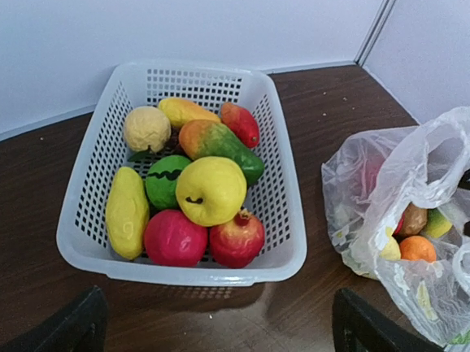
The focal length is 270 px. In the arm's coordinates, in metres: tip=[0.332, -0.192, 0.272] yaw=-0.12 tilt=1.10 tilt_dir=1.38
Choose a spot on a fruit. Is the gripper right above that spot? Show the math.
Fruit: at (211, 189)
Spot straight below the gripper: (190, 335)
Error right in the image ≈ 0.008 m
Error up in the image ≈ 0.131 m
Image right, in the arm's axes = (cos(yaw), sin(yaw)) = (cos(-0.12), sin(-0.12)) = (0.993, -0.120)
Image up, in the arm's axes = (-sin(yaw), cos(yaw)) = (0.120, 0.993)
Move = error right × image right + error up × image up = 0.008 × (0.993, -0.120) + 0.131 × (0.120, 0.993) = (0.024, 0.129) m
Target = tip + move = (0.332, -0.192) + (0.024, 0.129) = (0.356, -0.063) m
Length of the move = √(0.024² + 0.129²) = 0.131 m
Lined up (within 0.02 m)? 0.131 ≥ 0.02, so no
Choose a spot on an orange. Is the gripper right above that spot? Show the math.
Orange: at (416, 248)
Spot straight below the gripper: (190, 335)
Error right in the image ≈ 0.344 m
Error up in the image ≈ 0.094 m
Image right, in the arm's axes = (cos(yaw), sin(yaw)) = (cos(-0.12), sin(-0.12)) = (0.993, -0.120)
Image up, in the arm's axes = (-sin(yaw), cos(yaw)) = (0.120, 0.993)
Move = error right × image right + error up × image up = 0.344 × (0.993, -0.120) + 0.094 × (0.120, 0.993) = (0.353, 0.052) m
Target = tip + move = (0.332, -0.192) + (0.353, 0.052) = (0.685, -0.140) m
Length of the move = √(0.353² + 0.052²) = 0.357 m
Lined up (within 0.02 m)? 0.357 ≥ 0.02, so no
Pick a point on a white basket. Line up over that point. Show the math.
White basket: at (137, 84)
Spot straight below the gripper: (190, 335)
Error right in the image ≈ -0.119 m
Error up in the image ≈ 0.369 m
Image right, in the arm's axes = (cos(yaw), sin(yaw)) = (cos(-0.12), sin(-0.12)) = (0.993, -0.120)
Image up, in the arm's axes = (-sin(yaw), cos(yaw)) = (0.120, 0.993)
Move = error right × image right + error up × image up = -0.119 × (0.993, -0.120) + 0.369 × (0.120, 0.993) = (-0.074, 0.381) m
Target = tip + move = (0.332, -0.192) + (-0.074, 0.381) = (0.258, 0.189) m
Length of the move = √((-0.074)² + 0.381²) = 0.388 m
Lined up before moving (within 0.02 m)? 0.388 ≥ 0.02, so no
